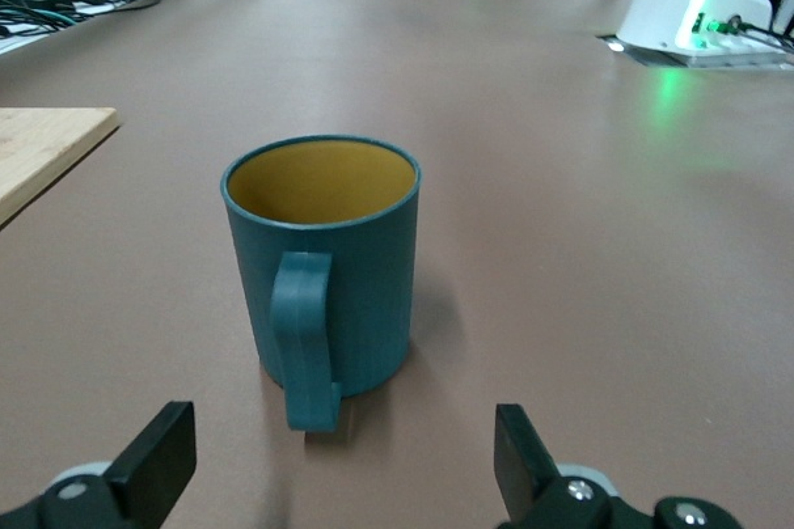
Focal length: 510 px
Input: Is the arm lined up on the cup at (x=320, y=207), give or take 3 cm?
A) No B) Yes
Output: A) No
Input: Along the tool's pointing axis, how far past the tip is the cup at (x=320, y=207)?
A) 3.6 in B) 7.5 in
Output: A) 3.6 in
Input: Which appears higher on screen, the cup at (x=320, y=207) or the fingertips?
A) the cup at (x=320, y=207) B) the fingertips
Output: A) the cup at (x=320, y=207)
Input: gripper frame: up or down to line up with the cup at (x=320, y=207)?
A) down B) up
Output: B) up
